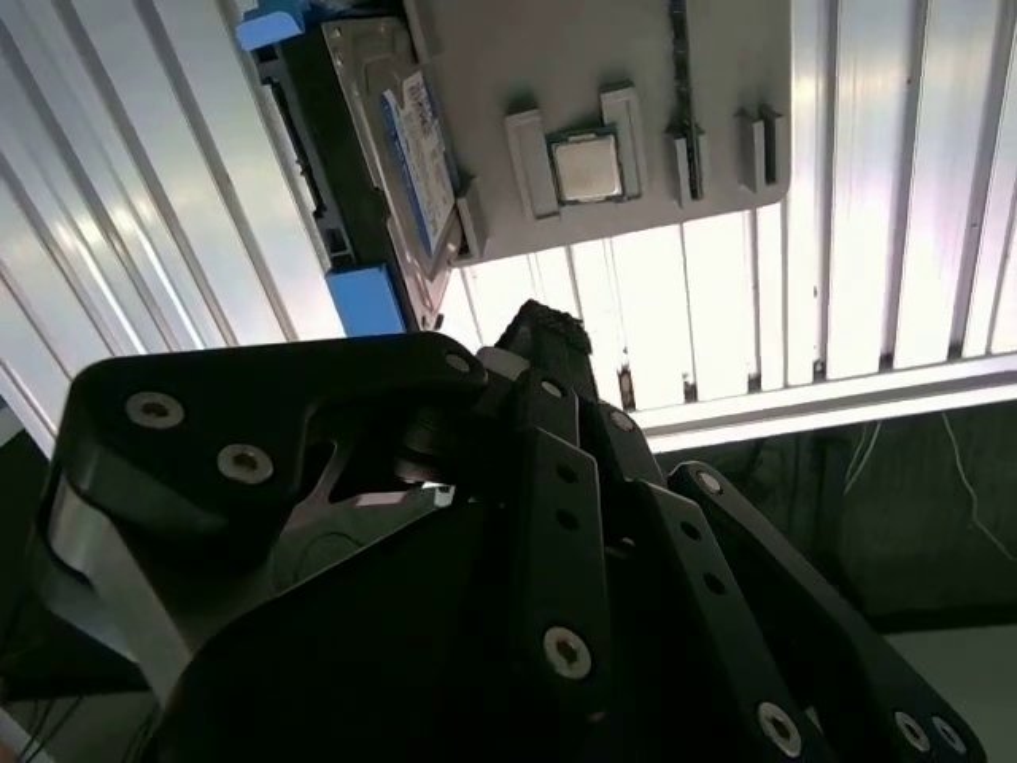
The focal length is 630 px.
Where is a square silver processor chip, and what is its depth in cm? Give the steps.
Position in the image: (588, 170)
Edge pixels: (582, 136), (590, 201)
Size in the image = √((590 - 582)² + (201 - 136)²) = 65 px
Actual size ≈ 3.2 cm
Depth = focal length × actual size / size in the image = 630 × 3.2 / 65 = 31.0 cm
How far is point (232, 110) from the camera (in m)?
0.33
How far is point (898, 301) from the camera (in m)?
0.37
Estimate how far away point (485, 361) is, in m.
0.14
